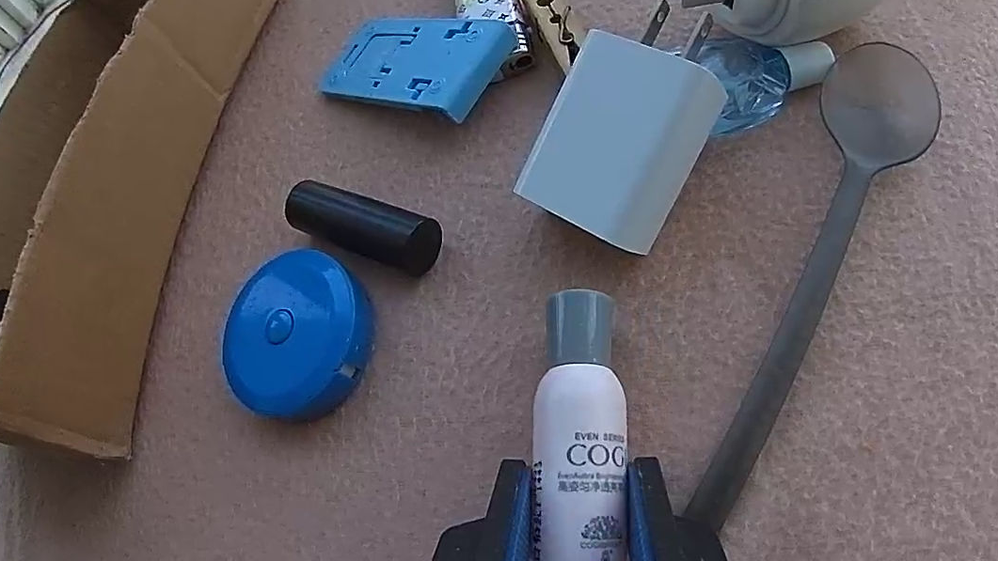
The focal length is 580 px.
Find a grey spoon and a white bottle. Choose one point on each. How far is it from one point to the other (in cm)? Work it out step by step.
Grey spoon: pixel (820, 257), depth ≈ 13.7 cm
White bottle: pixel (582, 427), depth ≈ 11.5 cm
Gap across the image ≈ 7.1 cm
Depth gap = 13.7 - 11.5 = 2.2 cm
Total distance = √(gap across the image² + depth gap²) = √(7.1² + 2.2²) = 7.4 cm
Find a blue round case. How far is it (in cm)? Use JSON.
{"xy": [293, 347], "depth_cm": 14.5}
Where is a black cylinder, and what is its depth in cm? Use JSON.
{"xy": [364, 226], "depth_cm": 15.1}
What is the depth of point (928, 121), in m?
0.144
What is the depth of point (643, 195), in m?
0.128
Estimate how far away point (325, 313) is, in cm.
14.6
